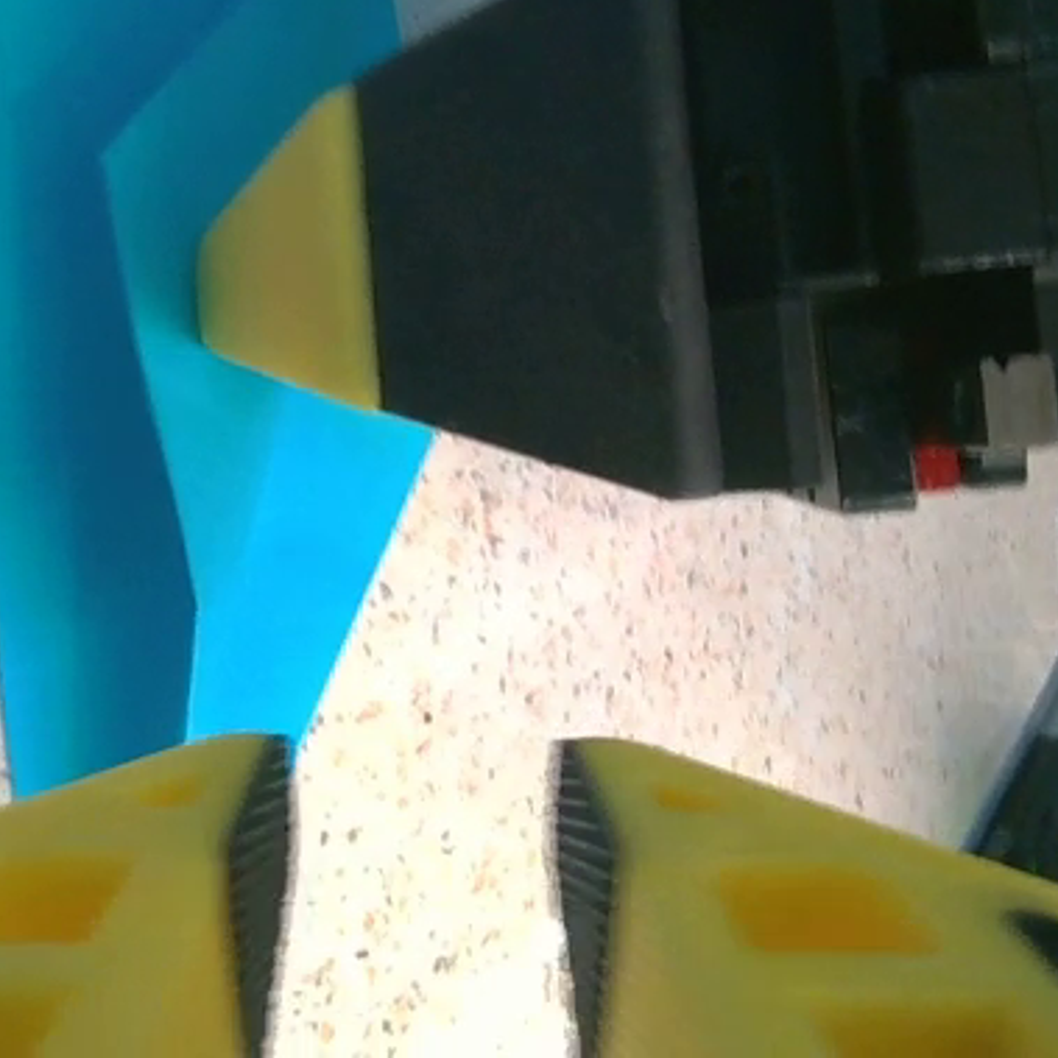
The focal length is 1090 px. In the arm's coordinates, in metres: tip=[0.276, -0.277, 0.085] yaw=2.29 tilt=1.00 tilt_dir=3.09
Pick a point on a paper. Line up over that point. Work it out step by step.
Paper: pixel (138, 4)
Where the gripper would land: (10, 712)
Error right in the image ≈ 0.013 m
Error up in the image ≈ 0.106 m
Image right, in the arm's axes = (cos(yaw), sin(yaw)) = (cos(2.29), sin(2.29)) = (-0.659, 0.752)
Image up, in the arm's axes = (-sin(yaw), cos(yaw)) = (-0.752, -0.659)
Move = error right · image right + error up · image up = 0.013 · (-0.659, 0.752) + 0.106 · (-0.752, -0.659) = (-0.088, -0.060) m
New position = tip + move = (0.276, -0.277) + (-0.088, -0.060) = (0.188, -0.337) m
Distance to move = √((-0.088)² + (-0.060)²) = 0.107 m
Lined up to begin with (within 0.02 m)? 0.107 ≥ 0.02, so no
